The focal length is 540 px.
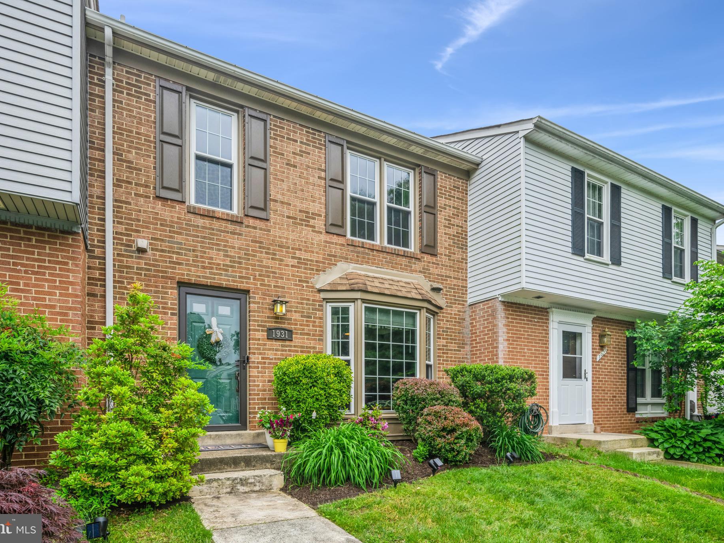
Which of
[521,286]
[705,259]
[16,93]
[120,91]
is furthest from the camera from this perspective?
[705,259]

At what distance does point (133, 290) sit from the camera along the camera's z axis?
17.3 ft

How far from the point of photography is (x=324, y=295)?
8.60 metres

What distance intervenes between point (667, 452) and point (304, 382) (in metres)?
6.96

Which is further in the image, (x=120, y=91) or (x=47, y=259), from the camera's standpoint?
(x=120, y=91)

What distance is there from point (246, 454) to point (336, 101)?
559 centimetres

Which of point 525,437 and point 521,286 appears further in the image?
point 521,286

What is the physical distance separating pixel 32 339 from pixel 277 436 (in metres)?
3.18

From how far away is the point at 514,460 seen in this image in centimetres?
784

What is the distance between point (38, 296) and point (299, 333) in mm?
3659

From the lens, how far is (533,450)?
7939 mm

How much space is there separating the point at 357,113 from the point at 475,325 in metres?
4.54

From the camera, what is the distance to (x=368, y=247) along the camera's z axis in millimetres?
9344

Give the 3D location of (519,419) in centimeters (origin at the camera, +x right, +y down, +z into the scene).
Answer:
(282, 265, 967)

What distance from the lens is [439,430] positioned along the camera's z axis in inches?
284

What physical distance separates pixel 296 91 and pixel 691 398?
11.6m

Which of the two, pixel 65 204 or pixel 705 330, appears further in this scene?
pixel 705 330

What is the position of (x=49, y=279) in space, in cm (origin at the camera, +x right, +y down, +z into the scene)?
(-327, 9, 567)

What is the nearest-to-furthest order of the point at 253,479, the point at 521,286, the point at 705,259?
the point at 253,479 < the point at 521,286 < the point at 705,259

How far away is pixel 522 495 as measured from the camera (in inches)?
238

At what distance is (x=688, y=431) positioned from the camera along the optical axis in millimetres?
9794

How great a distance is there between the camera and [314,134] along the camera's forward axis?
8.91 meters

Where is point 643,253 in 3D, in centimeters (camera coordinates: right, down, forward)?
(615, -40, 1183)
